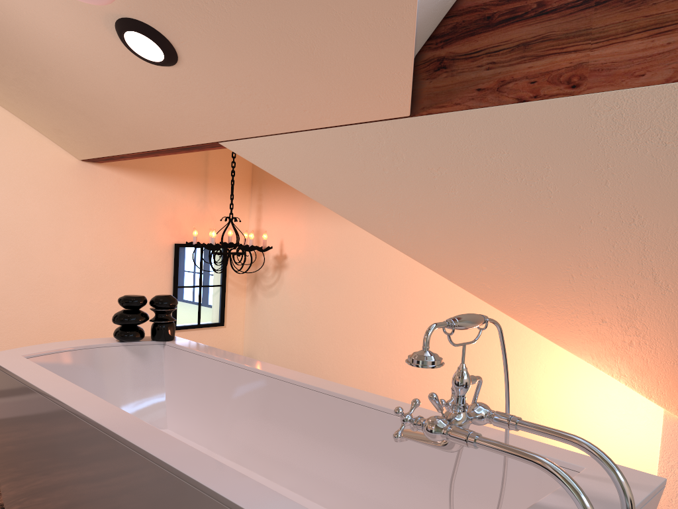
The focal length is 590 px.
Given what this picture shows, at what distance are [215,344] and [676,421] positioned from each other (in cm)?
329

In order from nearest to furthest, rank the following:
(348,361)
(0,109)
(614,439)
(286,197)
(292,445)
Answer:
(292,445)
(614,439)
(0,109)
(348,361)
(286,197)

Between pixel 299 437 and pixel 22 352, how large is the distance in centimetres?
113

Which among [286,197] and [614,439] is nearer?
[614,439]

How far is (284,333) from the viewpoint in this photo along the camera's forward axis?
441 centimetres

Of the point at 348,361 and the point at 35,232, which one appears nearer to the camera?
the point at 35,232

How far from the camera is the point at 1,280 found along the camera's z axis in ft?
11.3

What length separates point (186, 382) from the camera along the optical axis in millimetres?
2496

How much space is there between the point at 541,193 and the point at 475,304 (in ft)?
5.07

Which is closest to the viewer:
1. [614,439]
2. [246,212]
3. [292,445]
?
[292,445]

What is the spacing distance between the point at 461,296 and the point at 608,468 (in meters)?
2.29

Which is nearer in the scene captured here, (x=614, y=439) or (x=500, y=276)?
(x=500, y=276)

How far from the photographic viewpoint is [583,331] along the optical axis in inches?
81.5

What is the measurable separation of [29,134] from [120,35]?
172 centimetres

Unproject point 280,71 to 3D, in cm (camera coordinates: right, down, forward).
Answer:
(-20, -70, 198)

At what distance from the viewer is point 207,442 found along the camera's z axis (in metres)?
2.35

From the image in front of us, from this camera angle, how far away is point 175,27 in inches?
78.1

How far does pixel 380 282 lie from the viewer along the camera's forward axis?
3747 millimetres

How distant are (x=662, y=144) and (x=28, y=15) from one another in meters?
2.27

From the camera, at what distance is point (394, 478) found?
174 cm

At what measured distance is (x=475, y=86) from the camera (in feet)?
5.74

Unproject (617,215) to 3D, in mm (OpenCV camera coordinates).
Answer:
(799, -180, 1683)

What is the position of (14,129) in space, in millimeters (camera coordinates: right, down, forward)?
(-1890, -865, 3422)
